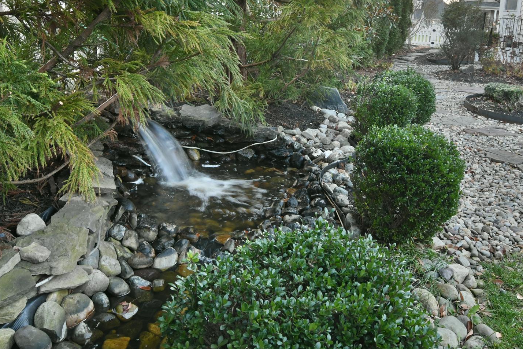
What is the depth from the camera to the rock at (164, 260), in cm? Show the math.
Edges: (152, 267), (176, 251)
Physical size across the view ≈ 16.6 cm
Apparent size = sqrt((176 - 152)^2 + (267 - 251)^2) = 29 px
Focal length ≈ 500 px
Distance from the camera = focal length * physical size / apparent size = 500 * 16.6 / 29 = 286.2 cm
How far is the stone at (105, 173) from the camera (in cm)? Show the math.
Edges: (103, 156), (103, 193)
Physical size across the view ≈ 24.8 cm
Apparent size = 193 - 156 = 37 px
Distance from the camera = focal length * physical size / apparent size = 500 * 24.8 / 37 = 335.1 cm
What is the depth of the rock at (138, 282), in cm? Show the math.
Edges: (128, 280), (150, 285)
Physical size across the view ≈ 13.4 cm
Apparent size = sqrt((150 - 128)^2 + (285 - 280)^2) = 23 px
Distance from the camera = focal length * physical size / apparent size = 500 * 13.4 / 23 = 291.3 cm
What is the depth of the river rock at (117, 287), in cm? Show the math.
Edges: (106, 290), (130, 290)
Physical size across the view ≈ 11.8 cm
Apparent size = 130 - 106 = 24 px
Distance from the camera = focal length * physical size / apparent size = 500 * 11.8 / 24 = 245.8 cm
